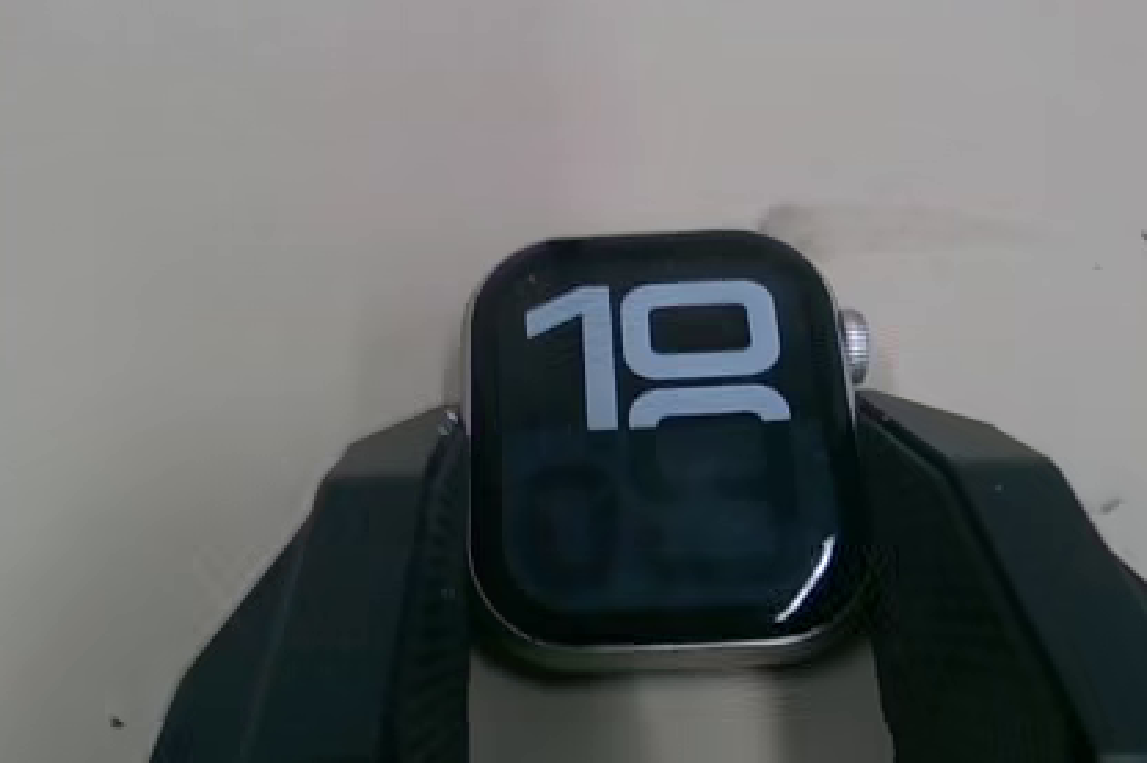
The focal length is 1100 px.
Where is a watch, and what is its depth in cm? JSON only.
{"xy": [663, 442], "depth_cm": 9.4}
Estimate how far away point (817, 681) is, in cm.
9.9
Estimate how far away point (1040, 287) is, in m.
0.118
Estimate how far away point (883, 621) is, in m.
0.087
